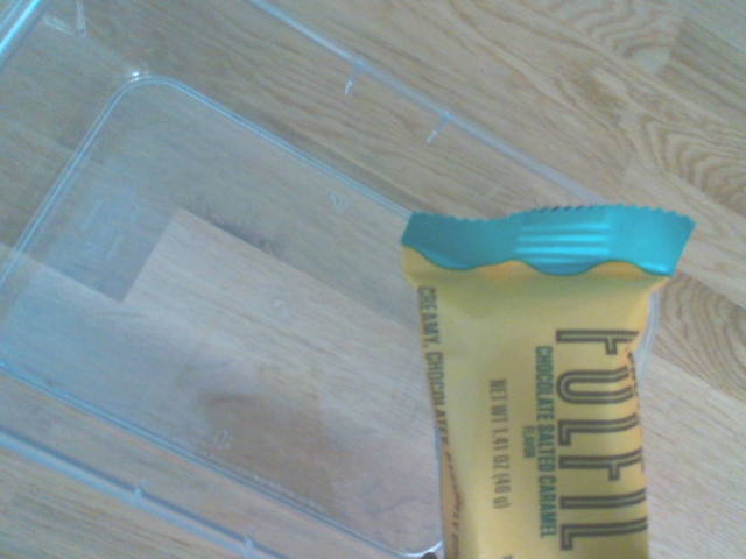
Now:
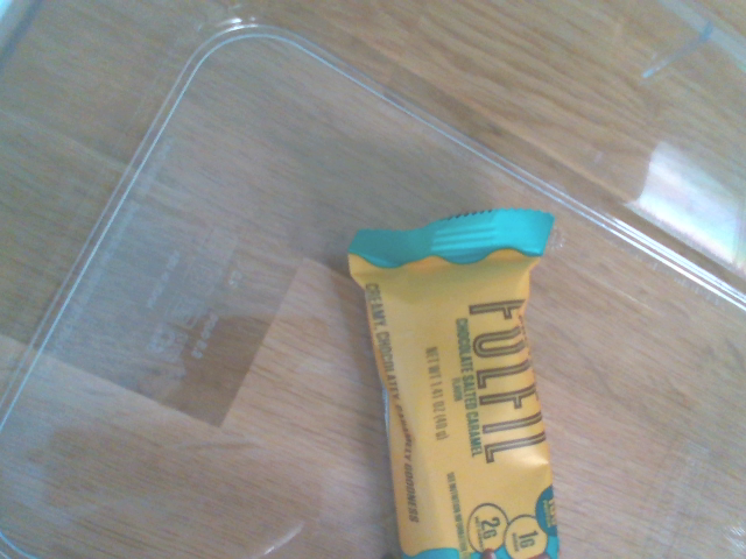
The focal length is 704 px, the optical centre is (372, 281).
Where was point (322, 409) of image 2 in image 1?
[186, 296]
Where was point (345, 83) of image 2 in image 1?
[208, 108]
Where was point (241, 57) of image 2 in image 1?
[144, 93]
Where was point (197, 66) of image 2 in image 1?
[117, 98]
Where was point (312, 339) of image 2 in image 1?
[182, 255]
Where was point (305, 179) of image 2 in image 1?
[181, 162]
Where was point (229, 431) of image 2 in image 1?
[127, 306]
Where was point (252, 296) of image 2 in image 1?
[145, 228]
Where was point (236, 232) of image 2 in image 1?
[136, 191]
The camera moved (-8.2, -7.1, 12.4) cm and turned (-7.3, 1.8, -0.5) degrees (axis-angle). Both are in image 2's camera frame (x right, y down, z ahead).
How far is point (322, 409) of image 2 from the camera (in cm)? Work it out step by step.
Match in image 1: (186, 296)
Lens distortion: small
Without the rotation = (186, 296) rotated by (7.3, -1.8, 0.5) degrees = (161, 204)
Shift in y = 204 - 409 = -205 px
Pixels from centre = 204 - 281 = -77 px
Depth = (focal length * move down - pixels from centre * move ahead) / shift = (704 * (-7.1) - (-77) * 12.4) / (-205) = (-4998.4 - (-954.8)) / (-205) = -4043.6 / (-205) = 19.7 cm
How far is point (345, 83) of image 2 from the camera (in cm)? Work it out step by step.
Match in image 1: (208, 108)
Lens distortion: small
Without the rotation = (208, 108) rotated by (7.3, -1.8, 0.5) degrees = (179, 6)
Shift in x = 179 - 345 = -166 px
Pixels from centre = 179 - 372 = -193 px
Depth = (focal length * move right - pixels from centre * move ahead) / shift = (704 * (-8.2) - (-193) * 12.4) / (-166) = (-5772.8 - (-2393.2)) / (-166) = -3379.6 / (-166) = 20.4 cm
